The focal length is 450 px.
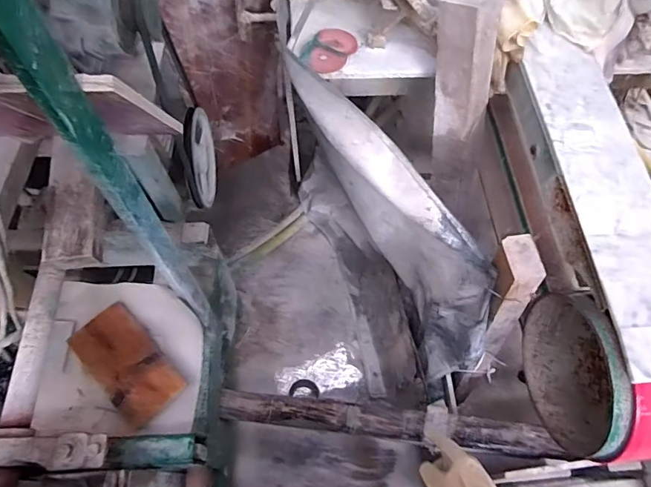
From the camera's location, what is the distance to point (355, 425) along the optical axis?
916mm

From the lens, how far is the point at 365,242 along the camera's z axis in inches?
54.72

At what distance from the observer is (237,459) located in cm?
117.0

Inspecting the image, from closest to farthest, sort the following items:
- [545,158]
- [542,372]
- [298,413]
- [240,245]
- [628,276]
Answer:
[628,276] < [545,158] < [542,372] < [298,413] < [240,245]

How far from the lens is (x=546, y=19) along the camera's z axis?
0.855m

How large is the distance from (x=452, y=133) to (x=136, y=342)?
2.467 ft

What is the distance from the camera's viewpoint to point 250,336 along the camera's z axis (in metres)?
1.323

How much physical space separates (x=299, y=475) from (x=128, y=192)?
3.025 feet

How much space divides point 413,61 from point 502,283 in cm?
50.2

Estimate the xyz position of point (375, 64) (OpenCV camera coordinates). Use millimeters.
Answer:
(102, -364, 925)

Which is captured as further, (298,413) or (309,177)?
(309,177)

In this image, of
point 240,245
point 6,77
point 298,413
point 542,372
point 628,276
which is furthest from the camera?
point 240,245

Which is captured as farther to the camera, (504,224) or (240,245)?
(240,245)

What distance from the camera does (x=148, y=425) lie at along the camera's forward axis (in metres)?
0.828

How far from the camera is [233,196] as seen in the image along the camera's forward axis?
1.565 meters

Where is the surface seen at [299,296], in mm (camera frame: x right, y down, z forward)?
(-79, 166, 1390)

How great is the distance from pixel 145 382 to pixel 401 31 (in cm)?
84.4

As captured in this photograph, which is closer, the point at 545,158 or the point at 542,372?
the point at 545,158

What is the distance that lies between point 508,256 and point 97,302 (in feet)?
2.628

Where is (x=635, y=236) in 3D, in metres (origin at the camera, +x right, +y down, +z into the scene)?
(0.475, -0.011, 0.671)

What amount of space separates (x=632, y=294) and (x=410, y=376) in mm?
605

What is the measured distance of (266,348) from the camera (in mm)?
1318

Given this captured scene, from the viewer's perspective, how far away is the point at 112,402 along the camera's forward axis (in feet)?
2.724
